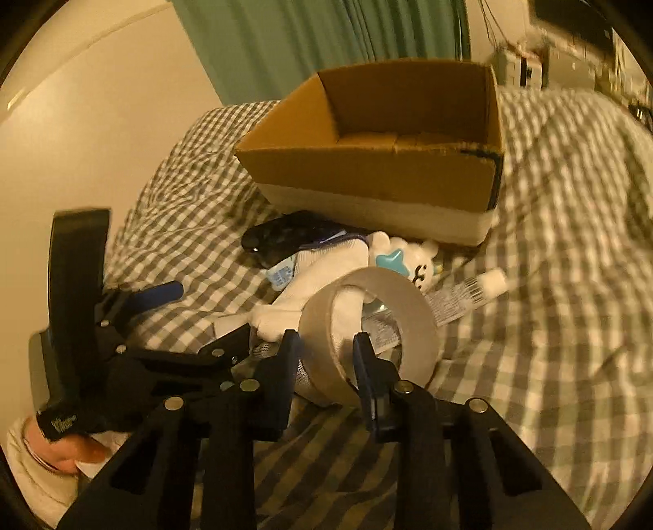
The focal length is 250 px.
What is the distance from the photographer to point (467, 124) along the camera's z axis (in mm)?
228

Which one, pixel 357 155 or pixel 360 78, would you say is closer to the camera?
pixel 357 155

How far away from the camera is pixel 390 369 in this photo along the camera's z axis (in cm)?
9.0

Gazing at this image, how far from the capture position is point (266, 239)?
0.747 ft

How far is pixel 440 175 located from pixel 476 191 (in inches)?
0.96

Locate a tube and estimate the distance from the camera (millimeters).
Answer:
(470, 298), 147 millimeters

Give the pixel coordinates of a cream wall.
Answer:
(82, 142)

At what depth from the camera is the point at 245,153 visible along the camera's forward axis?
0.607ft

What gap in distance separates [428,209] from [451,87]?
0.185m

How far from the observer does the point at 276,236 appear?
8.91 inches

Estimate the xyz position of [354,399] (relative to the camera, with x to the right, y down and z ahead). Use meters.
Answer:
(0.014, 0.063, 0.112)

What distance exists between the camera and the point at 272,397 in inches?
2.91

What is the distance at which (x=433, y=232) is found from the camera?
181 millimetres

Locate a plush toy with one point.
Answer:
(407, 256)

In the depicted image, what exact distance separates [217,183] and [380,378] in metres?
0.351

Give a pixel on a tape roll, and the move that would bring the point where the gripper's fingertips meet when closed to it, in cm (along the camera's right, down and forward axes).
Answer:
(379, 326), offset (3.2, -0.3, 2.2)

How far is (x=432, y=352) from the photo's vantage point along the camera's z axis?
0.133 m

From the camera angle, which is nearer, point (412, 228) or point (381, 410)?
point (381, 410)

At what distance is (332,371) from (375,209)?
128mm

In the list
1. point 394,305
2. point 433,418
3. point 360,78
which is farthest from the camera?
point 360,78

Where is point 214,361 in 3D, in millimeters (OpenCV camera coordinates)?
(-54, 43, 108)
